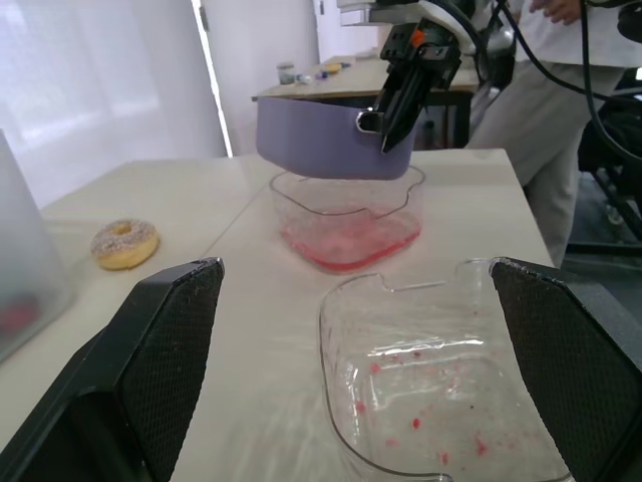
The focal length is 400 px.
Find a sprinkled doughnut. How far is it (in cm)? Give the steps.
Location: (125, 243)
Endpoints: (95, 258), (154, 229)
Size in the image = sqrt((154 - 95)^2 + (258 - 229)^2) = 66 px
Actual size ≈ 7.7 cm
Distance = focal length * actual size / size in the image = 400 * 7.7 / 66 = 46.7 cm
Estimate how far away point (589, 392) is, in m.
0.065
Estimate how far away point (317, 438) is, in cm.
25.5
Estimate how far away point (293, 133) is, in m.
0.353
